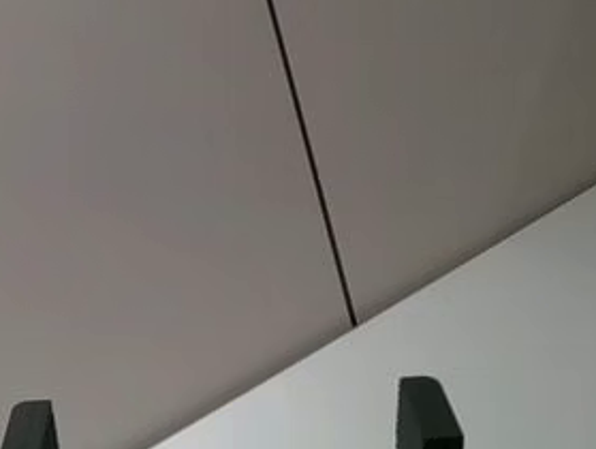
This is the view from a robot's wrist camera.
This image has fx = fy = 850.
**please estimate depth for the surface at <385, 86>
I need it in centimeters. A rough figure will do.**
59

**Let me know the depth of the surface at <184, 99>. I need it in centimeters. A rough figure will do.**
50

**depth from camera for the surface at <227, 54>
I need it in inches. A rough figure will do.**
20

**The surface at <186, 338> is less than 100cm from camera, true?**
Yes

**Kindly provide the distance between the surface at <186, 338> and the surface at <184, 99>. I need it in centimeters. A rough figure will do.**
15

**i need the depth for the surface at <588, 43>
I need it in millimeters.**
692

